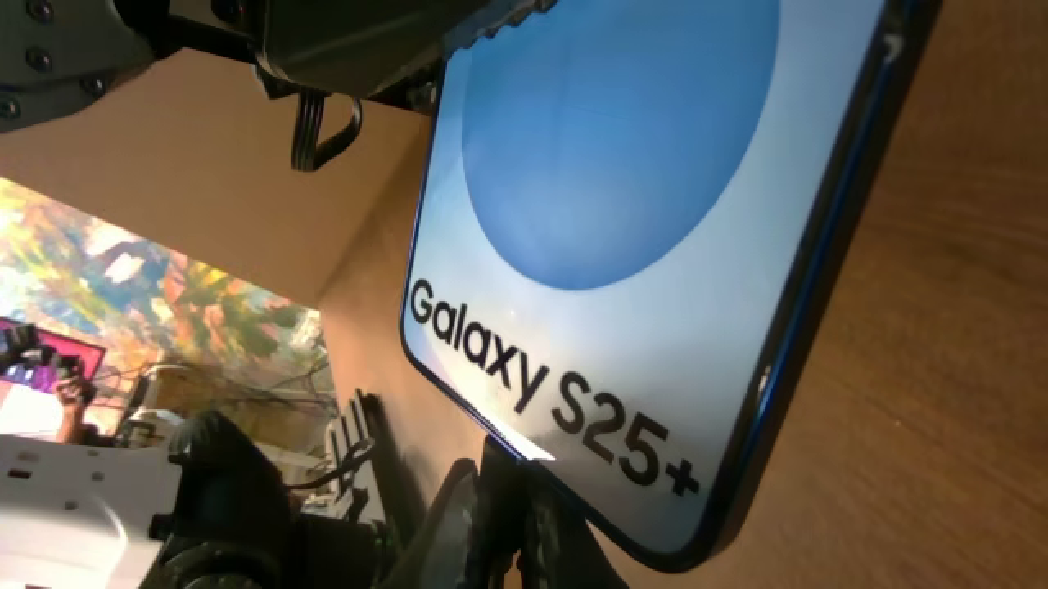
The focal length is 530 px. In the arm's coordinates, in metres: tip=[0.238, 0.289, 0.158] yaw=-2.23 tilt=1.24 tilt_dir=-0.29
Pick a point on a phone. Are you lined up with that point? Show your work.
Phone: pixel (664, 128)
Where the gripper would land if lowered straight down: below the picture
Offset right in the picture ≈ 0.053 m
Offset up in the picture ≈ 0.026 m
Picture right, in the arm's axes = (cos(yaw), sin(yaw)) = (cos(-2.23), sin(-2.23)) = (-0.612, -0.790)
Picture up, in the arm's axes = (-sin(yaw), cos(yaw)) = (0.790, -0.612)
Move = offset right × picture right + offset up × picture up = 0.053 × (-0.612, -0.790) + 0.026 × (0.790, -0.612) = (-0.012, -0.058) m
Target = tip + move = (0.238, 0.289) + (-0.012, -0.058) = (0.226, 0.231) m
Length of the move = √((-0.012)² + (-0.058)²) = 0.059 m
Lined up (within 0.02 m)? 0.059 ≥ 0.02, so no
